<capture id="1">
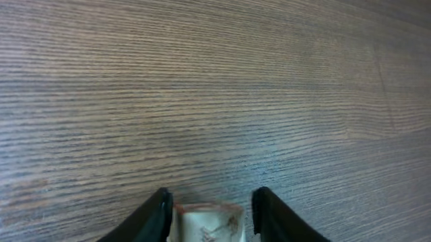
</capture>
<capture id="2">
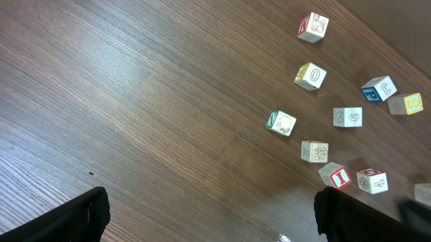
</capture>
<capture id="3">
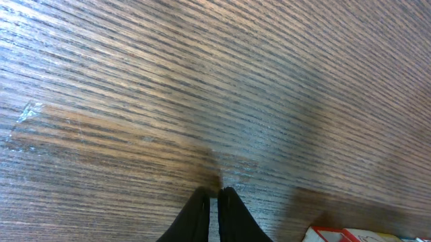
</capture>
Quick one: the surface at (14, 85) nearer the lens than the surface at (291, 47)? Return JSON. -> {"estimate": true}
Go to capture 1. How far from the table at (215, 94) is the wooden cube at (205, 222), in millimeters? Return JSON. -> {"estimate_mm": 84}
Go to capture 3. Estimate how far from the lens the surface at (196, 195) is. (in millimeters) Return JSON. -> {"estimate_mm": 83}
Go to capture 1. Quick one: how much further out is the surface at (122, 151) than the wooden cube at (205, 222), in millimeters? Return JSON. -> {"estimate_mm": 32}
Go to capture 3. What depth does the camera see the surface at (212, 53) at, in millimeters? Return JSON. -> {"estimate_mm": 82}
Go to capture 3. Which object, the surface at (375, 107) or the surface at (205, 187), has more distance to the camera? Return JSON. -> {"estimate": "surface at (375, 107)"}
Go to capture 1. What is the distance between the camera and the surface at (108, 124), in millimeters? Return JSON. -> {"estimate_mm": 113}
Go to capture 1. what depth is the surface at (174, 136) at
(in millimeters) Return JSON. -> {"estimate_mm": 126}
